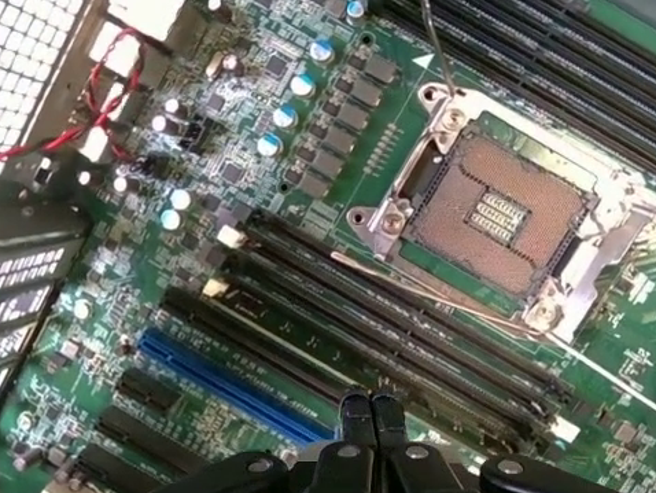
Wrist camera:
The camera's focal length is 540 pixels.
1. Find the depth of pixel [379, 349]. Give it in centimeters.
21.9
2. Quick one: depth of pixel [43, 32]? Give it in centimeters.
17.0
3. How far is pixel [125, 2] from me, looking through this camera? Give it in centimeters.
18.8
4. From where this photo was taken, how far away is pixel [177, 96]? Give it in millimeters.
220
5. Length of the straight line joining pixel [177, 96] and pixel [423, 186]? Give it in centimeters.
10.6
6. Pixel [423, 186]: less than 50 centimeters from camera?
yes
